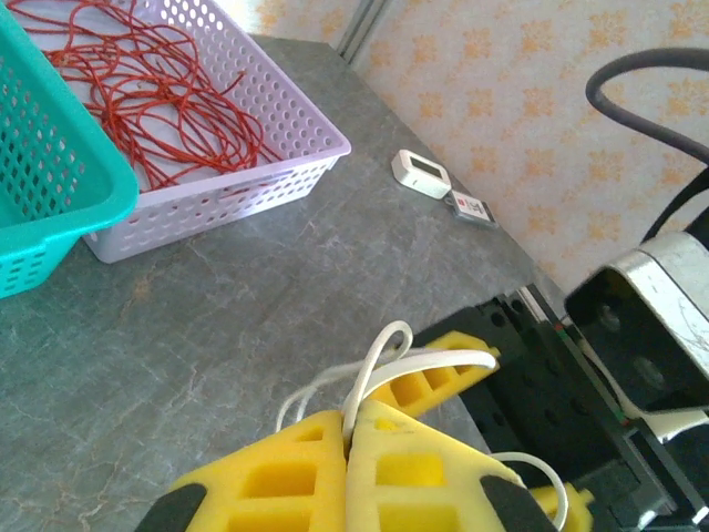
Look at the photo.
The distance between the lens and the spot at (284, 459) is 7.2 centimetres.
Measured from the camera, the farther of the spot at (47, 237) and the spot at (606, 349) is the spot at (47, 237).
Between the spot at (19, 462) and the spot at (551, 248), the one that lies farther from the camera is the spot at (551, 248).
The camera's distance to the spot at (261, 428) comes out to 31.1 centimetres.
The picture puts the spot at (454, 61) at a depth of 74.1 centimetres.
